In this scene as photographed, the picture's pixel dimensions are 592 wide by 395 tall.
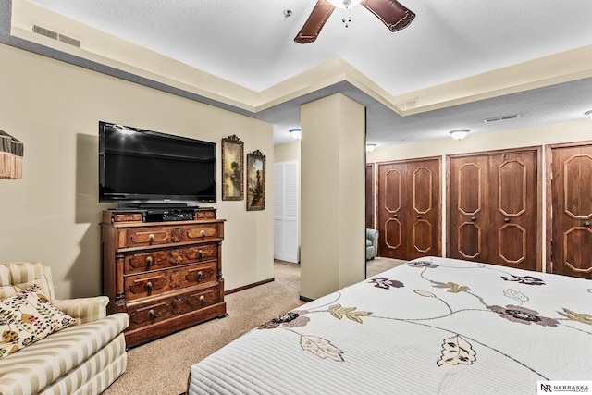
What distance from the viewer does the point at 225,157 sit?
3.55m

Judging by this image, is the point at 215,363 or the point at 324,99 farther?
the point at 324,99

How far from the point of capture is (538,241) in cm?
425

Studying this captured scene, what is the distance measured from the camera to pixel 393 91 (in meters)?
3.81

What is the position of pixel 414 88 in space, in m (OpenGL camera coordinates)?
(1.65, 1.51, -3.71)

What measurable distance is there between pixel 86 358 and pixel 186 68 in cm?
285

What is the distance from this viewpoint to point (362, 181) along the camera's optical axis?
3334 millimetres

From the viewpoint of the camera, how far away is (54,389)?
1.39 m

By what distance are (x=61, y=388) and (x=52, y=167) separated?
175cm

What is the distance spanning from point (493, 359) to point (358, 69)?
119 inches

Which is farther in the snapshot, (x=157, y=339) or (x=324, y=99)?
(x=324, y=99)

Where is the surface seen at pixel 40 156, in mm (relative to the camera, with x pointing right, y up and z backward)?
(-2136, 340, -2236)

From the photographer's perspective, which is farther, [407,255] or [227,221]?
[407,255]

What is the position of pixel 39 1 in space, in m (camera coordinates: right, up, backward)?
(-2.01, 1.54, -2.10)

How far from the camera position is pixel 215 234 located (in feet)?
9.25

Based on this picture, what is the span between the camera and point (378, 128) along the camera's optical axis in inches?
174

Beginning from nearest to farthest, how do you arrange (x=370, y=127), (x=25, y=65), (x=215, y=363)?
(x=215, y=363) < (x=25, y=65) < (x=370, y=127)

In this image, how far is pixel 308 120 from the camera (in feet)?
10.7

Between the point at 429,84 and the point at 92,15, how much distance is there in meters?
3.75

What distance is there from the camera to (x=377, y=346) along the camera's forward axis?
3.07 feet

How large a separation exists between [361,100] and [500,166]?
3.15 metres

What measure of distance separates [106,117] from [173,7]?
1.21 meters

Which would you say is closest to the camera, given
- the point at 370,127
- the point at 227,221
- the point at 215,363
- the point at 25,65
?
the point at 215,363
